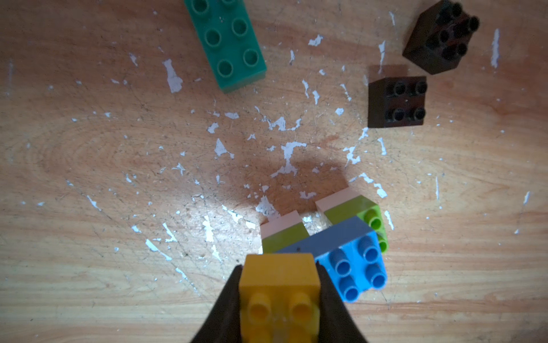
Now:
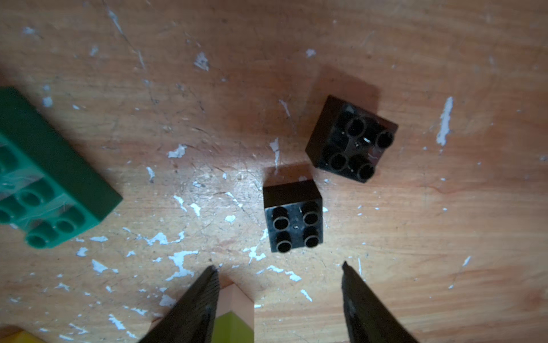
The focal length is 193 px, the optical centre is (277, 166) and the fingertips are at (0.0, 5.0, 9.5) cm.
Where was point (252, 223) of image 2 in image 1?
[355, 119]
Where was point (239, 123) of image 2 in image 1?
[361, 25]
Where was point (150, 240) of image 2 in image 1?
[272, 124]
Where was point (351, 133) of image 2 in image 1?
[454, 13]
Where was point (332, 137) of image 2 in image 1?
[438, 20]
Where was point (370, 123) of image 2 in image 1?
[463, 13]
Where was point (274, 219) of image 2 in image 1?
[397, 84]
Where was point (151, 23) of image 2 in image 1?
out of view
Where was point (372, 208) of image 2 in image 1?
[447, 120]
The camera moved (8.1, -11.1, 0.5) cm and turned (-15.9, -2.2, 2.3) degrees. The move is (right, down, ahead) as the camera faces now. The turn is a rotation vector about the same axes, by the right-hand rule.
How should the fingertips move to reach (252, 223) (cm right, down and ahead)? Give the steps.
Match in image 1: (355, 119)
Lens distortion: small
Without the rotation = (355, 119) rotated by (15.9, 2.2, -2.3) degrees = (371, 51)
Disparity in y = 51 - 223 = -172 px
Pixels from centre = 51 - 166 = -115 px
Depth = (focal length · move down - pixels from centre · move ahead) / disparity = (193 · (-11.1) - (-115) · 0.5) / (-172) = (-2142.3 - (-57.5)) / (-172) = -2084.8 / (-172) = 12.1 cm
Right of the camera ≈ -1.5 cm
Down from the camera ≈ 3.3 cm
From the fingertips = (right, down, depth) - fingertips = (-1.5, 3.3, 12.1) - (0.0, 5.0, 9.5) = (-1.5, -1.7, 2.6) cm
Would closing now pinch that exact spot? no
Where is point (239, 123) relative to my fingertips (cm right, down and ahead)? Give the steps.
Match in image 1: (361, 25)
Lens distortion: small
Without the rotation = (361, 25) rotated by (15.9, 2.2, -2.3) degrees = (390, -92)
Disparity in y = -92 - 123 = -215 px
Pixels from centre = -92 - 166 = -258 px
Depth = (focal length · move down - pixels from centre · move ahead) / disparity = (193 · (-11.1) - (-258) · 0.5) / (-215) = (-2142.3 - (-129)) / (-215) = -2013.3 / (-215) = 9.4 cm
Right of the camera = (x - centre x) · depth / focal length = (239 - 277) · 9.4 / 193 = -1.9 cm
Down from the camera = (y - centre y) · depth / focal length = (123 - 166) · 9.4 / 193 = -2.1 cm
From the fingertips = (right, down, depth) - fingertips = (-1.9, -2.1, 9.4) - (0.0, 5.0, 9.5) = (-1.9, -7.1, -0.1) cm
Would closing now pinch that exact spot? no
